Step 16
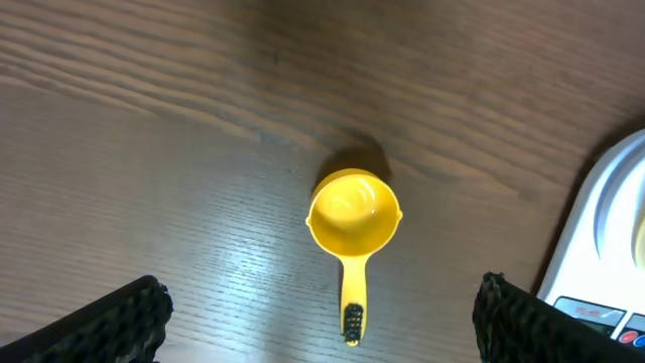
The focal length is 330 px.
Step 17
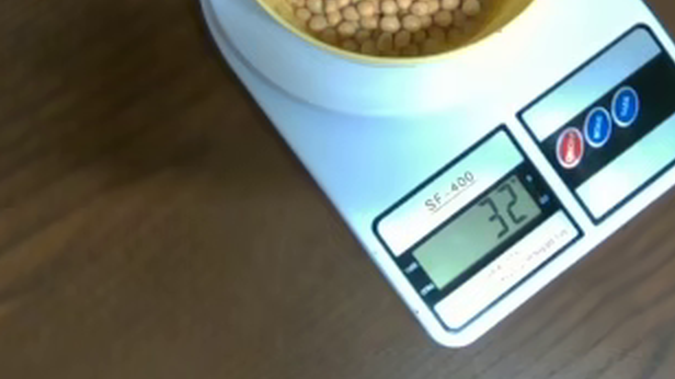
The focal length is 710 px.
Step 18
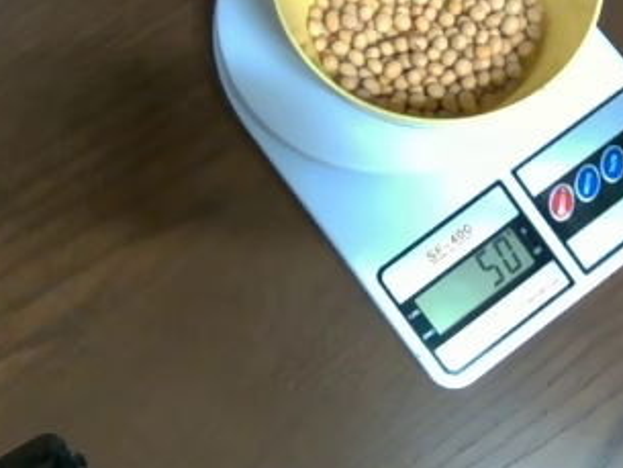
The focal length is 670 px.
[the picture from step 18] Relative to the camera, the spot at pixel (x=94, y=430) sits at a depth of 29.9 cm.
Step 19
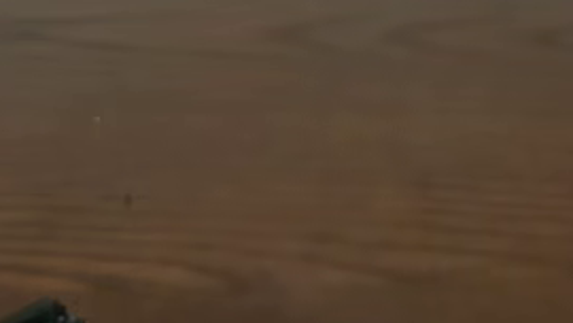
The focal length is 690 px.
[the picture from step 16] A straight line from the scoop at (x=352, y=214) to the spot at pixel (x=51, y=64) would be 24.0 cm long.
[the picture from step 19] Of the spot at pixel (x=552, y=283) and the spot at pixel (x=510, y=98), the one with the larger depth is the spot at pixel (x=510, y=98).
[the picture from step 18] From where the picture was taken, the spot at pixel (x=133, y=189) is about 31.4 cm away.
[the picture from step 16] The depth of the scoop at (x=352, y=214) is 25.9 cm.
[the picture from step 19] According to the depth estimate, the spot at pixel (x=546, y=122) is 41.4 cm from the camera.
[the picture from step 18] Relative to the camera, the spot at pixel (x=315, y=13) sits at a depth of 26.6 cm.
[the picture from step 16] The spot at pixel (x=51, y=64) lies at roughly 22.6 cm from the camera.
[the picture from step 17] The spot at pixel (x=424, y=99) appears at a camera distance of 25.6 cm.
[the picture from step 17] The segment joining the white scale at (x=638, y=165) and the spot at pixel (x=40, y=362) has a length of 25.7 cm.
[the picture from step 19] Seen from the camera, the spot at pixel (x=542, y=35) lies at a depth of 50.6 cm.
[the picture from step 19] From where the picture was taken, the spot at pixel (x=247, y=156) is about 40.6 cm away.
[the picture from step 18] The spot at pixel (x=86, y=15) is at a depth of 33.0 cm.
